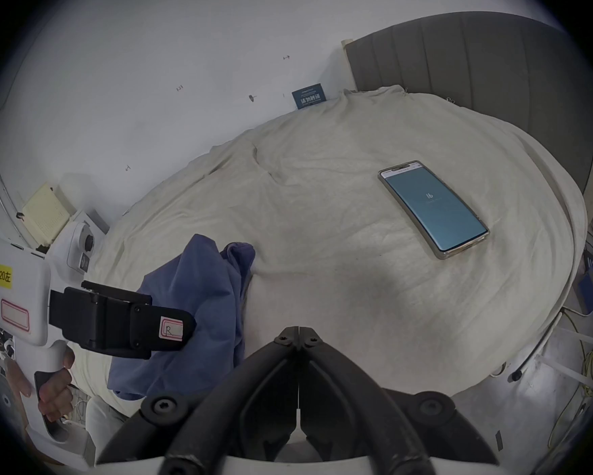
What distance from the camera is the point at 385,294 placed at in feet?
0.512

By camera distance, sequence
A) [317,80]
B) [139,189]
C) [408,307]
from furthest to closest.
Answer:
1. [139,189]
2. [317,80]
3. [408,307]

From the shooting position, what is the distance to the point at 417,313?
0.437 ft

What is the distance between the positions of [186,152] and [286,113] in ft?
2.142

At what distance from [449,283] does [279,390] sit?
0.166 meters

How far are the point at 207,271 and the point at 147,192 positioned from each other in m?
1.418

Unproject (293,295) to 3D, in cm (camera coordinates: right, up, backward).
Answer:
(-0.3, -5.8, -18.8)

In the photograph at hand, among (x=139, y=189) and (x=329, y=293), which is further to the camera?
(x=139, y=189)

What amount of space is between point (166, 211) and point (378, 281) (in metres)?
0.587

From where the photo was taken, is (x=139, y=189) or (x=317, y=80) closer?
(x=317, y=80)

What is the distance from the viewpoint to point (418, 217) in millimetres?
188

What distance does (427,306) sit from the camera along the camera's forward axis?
0.435ft

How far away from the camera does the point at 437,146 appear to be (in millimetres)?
252

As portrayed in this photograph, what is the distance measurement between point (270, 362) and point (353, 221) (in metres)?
0.193

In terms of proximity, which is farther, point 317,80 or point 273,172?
point 317,80

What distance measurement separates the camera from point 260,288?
8.13 inches

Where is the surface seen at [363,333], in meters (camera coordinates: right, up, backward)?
(0.056, -0.079, -0.140)

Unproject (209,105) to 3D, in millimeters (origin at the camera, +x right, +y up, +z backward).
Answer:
(-497, 759, -864)

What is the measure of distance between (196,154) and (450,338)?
1.329 metres

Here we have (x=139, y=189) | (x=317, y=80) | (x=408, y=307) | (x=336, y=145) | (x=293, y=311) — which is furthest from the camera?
(x=139, y=189)

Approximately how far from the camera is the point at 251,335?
172mm

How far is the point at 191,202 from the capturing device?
0.457 metres

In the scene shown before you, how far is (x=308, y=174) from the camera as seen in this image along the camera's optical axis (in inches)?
13.07
